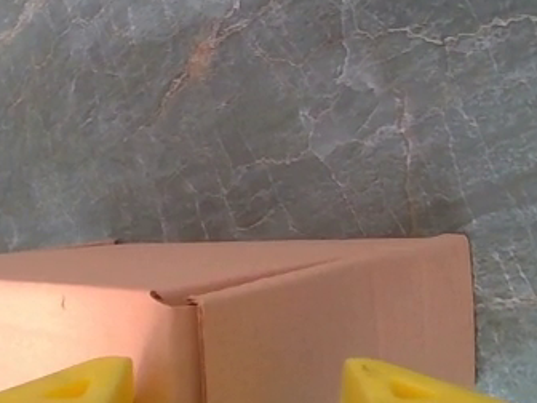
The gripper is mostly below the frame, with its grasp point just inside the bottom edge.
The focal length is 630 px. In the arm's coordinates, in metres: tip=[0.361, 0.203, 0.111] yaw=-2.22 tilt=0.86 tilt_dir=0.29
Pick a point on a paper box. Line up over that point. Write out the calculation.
Paper box: at (238, 333)
Spot straight below the gripper: (250, 383)
Error right in the image ~ -0.003 m
Error up in the image ~ 0.007 m
Image right, in the arm's axes = (cos(yaw), sin(yaw)) = (cos(-2.22), sin(-2.22)) = (-0.605, -0.797)
Image up, in the arm's axes = (-sin(yaw), cos(yaw)) = (0.797, -0.605)
Move = error right * image right + error up * image up = -0.003 * (-0.605, -0.797) + 0.007 * (0.797, -0.605) = (0.007, -0.002) m
Target = tip + move = (0.361, 0.203) + (0.007, -0.002) = (0.368, 0.201) m
Length of the move = sqrt(0.007**2 + (-0.002)**2) = 0.007 m
Lined up already (within 0.02 m)? 0.007 < 0.02, so yes
